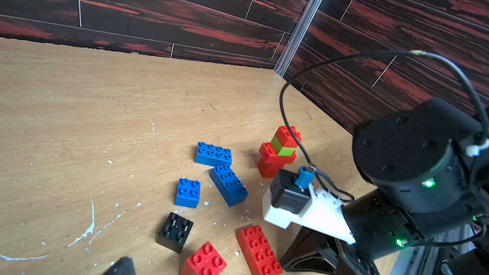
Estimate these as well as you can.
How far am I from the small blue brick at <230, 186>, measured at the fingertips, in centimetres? 21.9
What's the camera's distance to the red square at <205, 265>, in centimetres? 21.1
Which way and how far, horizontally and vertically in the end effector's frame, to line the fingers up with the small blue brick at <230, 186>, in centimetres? 0.4 right, then 10.4 down
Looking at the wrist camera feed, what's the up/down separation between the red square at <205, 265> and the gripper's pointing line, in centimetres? 10.8 down
